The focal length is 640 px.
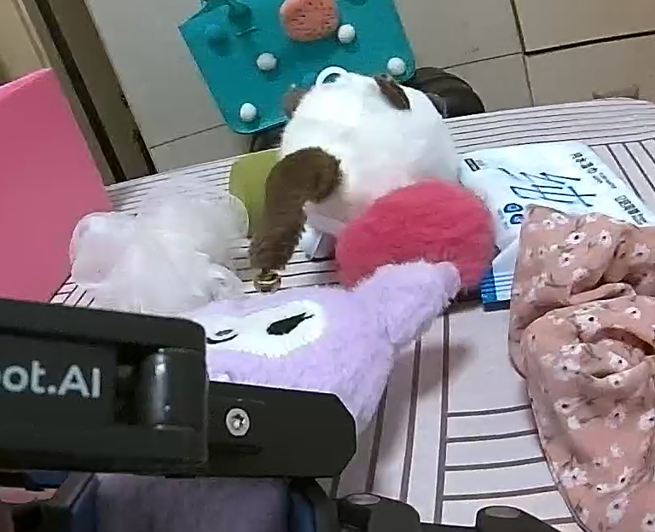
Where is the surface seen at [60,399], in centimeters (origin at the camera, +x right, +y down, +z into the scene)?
(-3.0, 1.5, 6.7)

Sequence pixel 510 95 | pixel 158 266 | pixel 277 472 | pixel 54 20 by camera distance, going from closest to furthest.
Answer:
pixel 277 472, pixel 158 266, pixel 54 20, pixel 510 95

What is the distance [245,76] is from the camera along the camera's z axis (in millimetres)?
862

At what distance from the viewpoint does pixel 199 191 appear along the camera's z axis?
15.29 inches

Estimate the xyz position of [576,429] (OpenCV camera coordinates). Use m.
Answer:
(0.061, 0.037, 0.141)

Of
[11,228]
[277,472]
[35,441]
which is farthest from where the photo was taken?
[11,228]

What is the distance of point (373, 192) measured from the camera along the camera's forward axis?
242 mm

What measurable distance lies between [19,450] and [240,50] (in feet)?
2.784

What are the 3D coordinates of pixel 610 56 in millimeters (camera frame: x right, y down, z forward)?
(526, -380, 1030)

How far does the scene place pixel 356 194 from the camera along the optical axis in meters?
0.241

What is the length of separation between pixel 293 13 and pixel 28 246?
60.5 cm

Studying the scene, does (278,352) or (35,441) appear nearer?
(35,441)

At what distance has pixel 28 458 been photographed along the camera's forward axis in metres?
0.064

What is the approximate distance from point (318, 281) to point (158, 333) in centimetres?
18.7

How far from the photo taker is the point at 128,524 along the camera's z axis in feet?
0.386

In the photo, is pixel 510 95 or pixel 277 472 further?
pixel 510 95

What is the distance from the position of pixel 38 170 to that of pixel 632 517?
0.317 meters

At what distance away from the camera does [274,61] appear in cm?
85.3

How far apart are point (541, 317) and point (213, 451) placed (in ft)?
0.305

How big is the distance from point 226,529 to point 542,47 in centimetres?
108.4

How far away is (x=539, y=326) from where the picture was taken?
15.5 cm

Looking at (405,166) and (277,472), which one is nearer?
(277,472)

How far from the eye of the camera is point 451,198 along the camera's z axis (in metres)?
0.225
